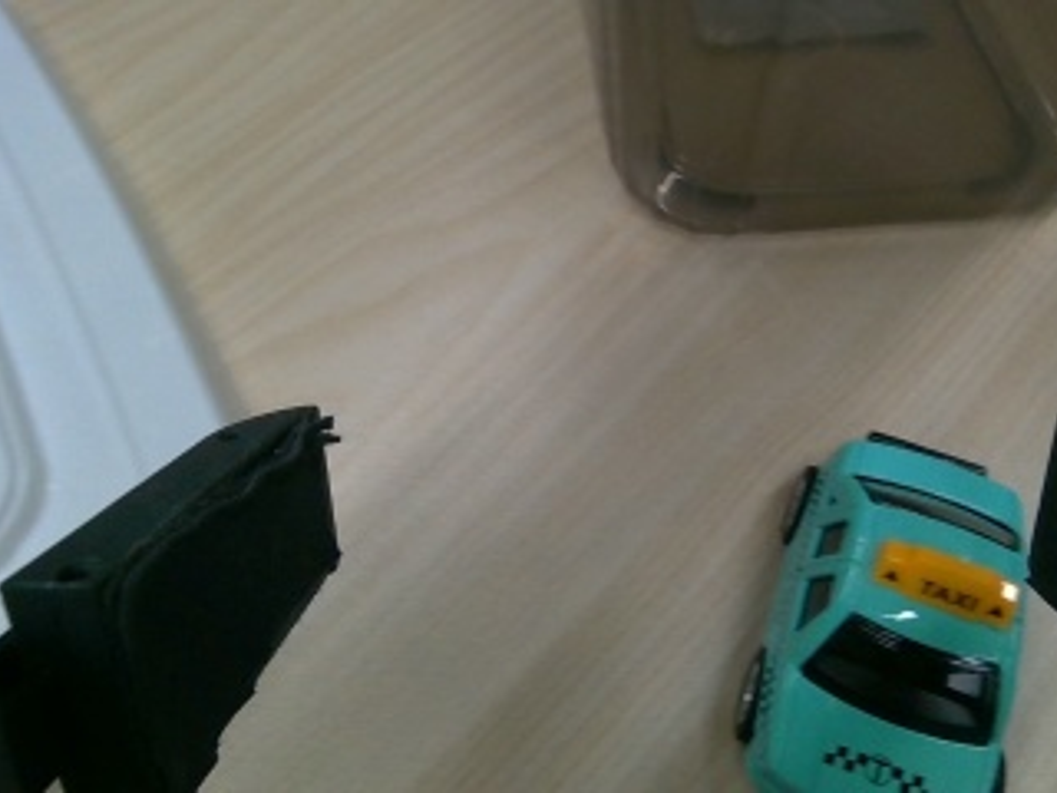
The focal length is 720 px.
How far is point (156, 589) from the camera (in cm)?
6.0
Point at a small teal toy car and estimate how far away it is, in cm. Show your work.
Location: (876, 692)
Endpoints: (773, 607), (1019, 635)
Span in pixels = sqrt((1019 - 773)^2 + (635 - 607)^2) = 248 px
Physical span ≈ 3.8 cm
Depth = focal length * physical span / span in pixels = 720 * 3.8 / 248 = 11.0 cm
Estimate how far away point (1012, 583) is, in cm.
11.2
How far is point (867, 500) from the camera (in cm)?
11.9
